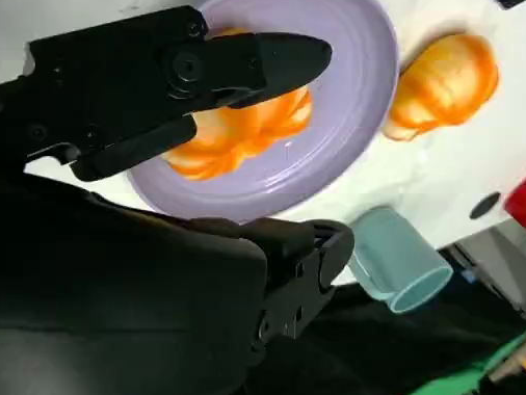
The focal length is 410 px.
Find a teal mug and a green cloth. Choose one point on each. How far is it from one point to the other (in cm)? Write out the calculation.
Teal mug: at (393, 263), depth ≈ 42.0 cm
Green cloth: at (437, 394), depth ≈ 95.4 cm
Gap across the image ≈ 51.6 cm
Depth gap = 95.4 - 42.0 = 53.4 cm
Total distance = √(gap across the image² + depth gap²) = √(51.6² + 53.4²) = 74.3 cm
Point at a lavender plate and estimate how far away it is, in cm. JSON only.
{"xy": [317, 4], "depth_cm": 24.4}
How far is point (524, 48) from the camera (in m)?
0.387
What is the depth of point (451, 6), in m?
0.309
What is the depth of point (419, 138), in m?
0.410
